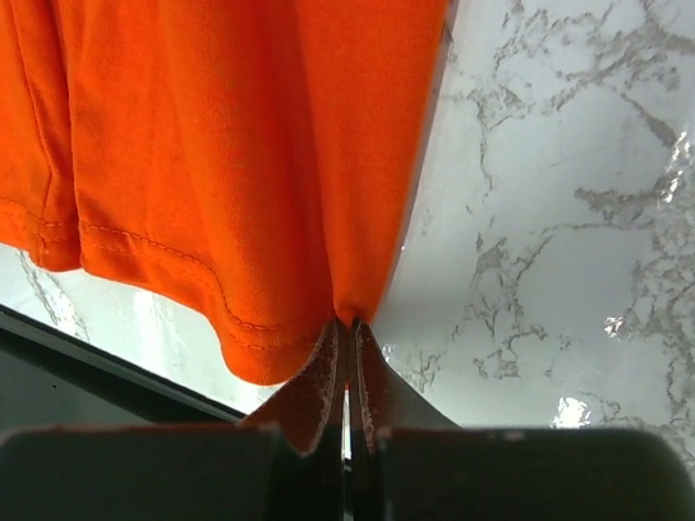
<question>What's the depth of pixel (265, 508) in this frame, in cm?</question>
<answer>3.3 cm</answer>
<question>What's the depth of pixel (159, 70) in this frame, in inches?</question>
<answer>5.6 in</answer>
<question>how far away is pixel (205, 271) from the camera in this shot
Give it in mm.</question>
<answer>162 mm</answer>
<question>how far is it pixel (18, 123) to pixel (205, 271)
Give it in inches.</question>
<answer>3.3 in</answer>
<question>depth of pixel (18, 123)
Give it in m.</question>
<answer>0.172 m</answer>
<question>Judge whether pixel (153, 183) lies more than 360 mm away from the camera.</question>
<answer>no</answer>
